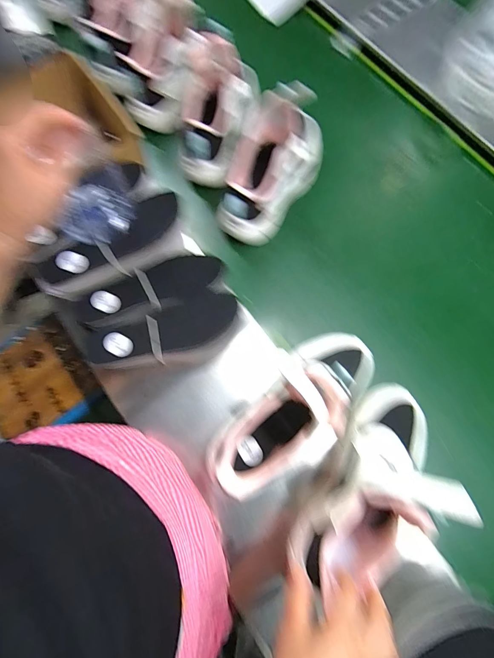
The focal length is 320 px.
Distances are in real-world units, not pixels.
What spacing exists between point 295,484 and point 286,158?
529 millimetres

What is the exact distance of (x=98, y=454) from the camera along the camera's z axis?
0.309 m

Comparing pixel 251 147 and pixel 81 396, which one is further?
pixel 81 396

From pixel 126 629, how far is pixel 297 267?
1.718 feet

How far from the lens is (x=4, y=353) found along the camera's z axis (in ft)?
2.012

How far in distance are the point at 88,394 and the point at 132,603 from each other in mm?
445

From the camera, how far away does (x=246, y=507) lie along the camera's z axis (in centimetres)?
51.6

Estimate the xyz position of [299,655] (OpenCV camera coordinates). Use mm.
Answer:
(40, 250, 246)

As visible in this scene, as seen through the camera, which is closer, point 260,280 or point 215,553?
point 215,553

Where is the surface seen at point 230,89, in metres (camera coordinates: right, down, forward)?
(-0.028, -0.403, 0.540)

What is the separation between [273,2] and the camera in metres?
0.944

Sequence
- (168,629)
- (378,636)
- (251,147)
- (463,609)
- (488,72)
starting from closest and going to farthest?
(168,629)
(378,636)
(463,609)
(251,147)
(488,72)

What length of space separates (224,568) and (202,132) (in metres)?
0.602

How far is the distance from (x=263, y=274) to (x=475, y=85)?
0.535 meters

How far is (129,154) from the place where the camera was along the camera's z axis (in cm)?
48.9

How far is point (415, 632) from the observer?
31.9 cm

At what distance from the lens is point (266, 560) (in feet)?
1.749

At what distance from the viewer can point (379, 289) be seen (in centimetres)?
59.9

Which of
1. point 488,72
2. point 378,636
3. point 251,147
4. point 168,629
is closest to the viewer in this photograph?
point 168,629

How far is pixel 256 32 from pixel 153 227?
626 mm

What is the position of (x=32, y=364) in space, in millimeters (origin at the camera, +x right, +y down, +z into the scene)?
(-405, 67, 606)

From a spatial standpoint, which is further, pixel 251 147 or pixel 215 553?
pixel 251 147

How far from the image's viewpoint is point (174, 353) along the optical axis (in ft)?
1.432
